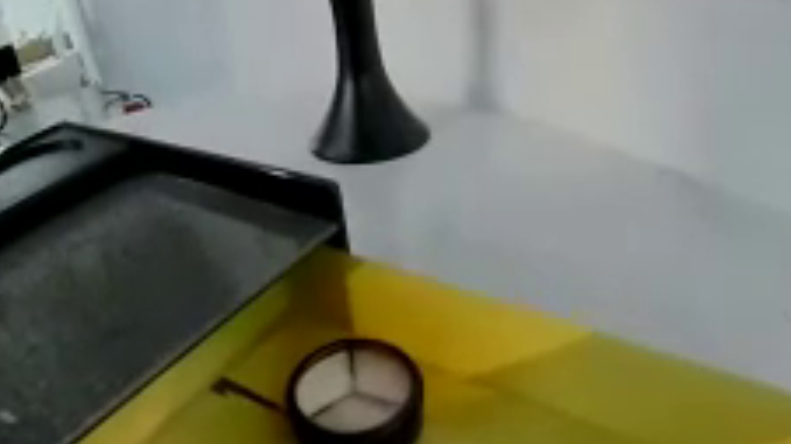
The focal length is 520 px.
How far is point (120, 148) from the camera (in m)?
0.278
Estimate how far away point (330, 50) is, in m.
0.668
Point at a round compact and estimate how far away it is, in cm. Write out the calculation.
Location: (358, 396)
Edge pixels: (288, 405), (421, 405)
Size in the image = 421 - 288 = 133 px
Physical size: about 4.7 cm
Distance from the camera = focal length * physical size / size in the image = 520 * 4.7 / 133 = 18.4 cm
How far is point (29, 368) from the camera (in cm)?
16.2
